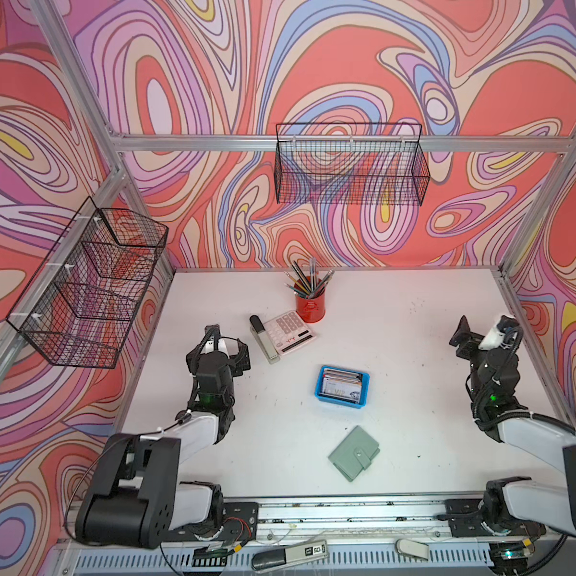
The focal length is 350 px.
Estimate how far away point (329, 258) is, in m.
1.26
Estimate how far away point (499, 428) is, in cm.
63.9
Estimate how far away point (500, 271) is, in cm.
127.6
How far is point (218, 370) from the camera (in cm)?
68.3
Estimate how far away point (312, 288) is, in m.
1.07
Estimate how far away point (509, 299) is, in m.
1.19
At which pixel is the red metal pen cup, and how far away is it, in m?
(311, 310), 1.052 m
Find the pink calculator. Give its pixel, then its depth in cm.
(287, 332), 104.0 cm
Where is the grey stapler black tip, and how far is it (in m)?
(254, 319), 1.037 m
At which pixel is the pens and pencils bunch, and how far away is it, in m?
(313, 286), 1.065 m
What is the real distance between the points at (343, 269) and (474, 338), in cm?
60.6
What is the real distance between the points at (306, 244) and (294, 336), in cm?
35.5
